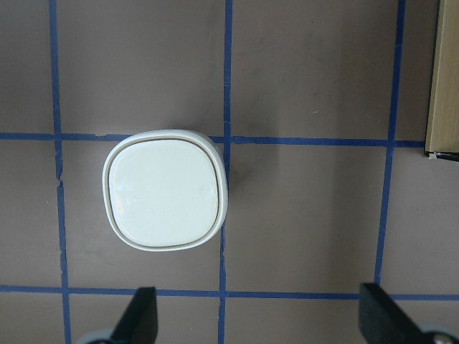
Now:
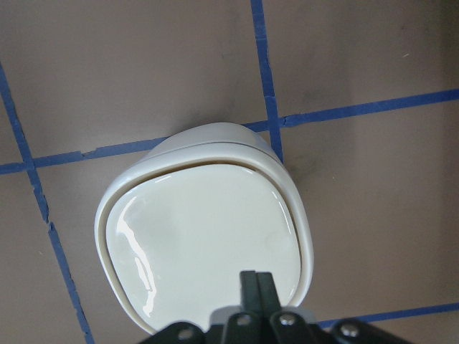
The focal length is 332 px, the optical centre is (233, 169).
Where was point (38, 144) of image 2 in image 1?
[68, 124]
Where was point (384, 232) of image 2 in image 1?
[292, 229]
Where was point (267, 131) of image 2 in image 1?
[222, 144]
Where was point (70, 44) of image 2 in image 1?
[106, 65]
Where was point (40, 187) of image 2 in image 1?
[60, 154]
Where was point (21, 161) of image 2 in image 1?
[52, 133]
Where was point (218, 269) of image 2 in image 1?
[169, 202]
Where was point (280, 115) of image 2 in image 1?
[231, 135]
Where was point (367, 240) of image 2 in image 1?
[279, 233]
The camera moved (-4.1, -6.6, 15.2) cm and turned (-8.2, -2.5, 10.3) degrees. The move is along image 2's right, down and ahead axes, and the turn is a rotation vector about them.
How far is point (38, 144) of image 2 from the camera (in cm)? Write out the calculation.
Same point in image 1: (68, 124)
Lens distortion: small
With the camera's turn undone = (68, 124) rotated by (8.2, 2.5, -10.3) degrees = (72, 106)
Disparity in y = 106 - 144 = -38 px
Pixels from centre = 106 - 169 = -63 px
Depth = (focal length * move down - pixels from centre * move ahead) / disparity = (332 * (-6.6) - (-63) * 15.2) / (-38) = (-2191.2 - (-957.6)) / (-38) = -1233.6 / (-38) = 32.5 cm
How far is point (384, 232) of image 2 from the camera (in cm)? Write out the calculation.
Same point in image 1: (292, 229)
Lens distortion: small
With the camera's turn undone = (292, 229) rotated by (8.2, 2.5, -10.3) degrees = (312, 169)
Disparity in x = 312 - 384 = -72 px
Pixels from centre = 312 - 233 = 79 px
Depth = (focal length * move right - pixels from centre * move ahead) / disparity = (332 * (-4.1) - 79 * 15.2) / (-72) = (-1361.2 - 1200.8) / (-72) = -2562 / (-72) = 35.6 cm
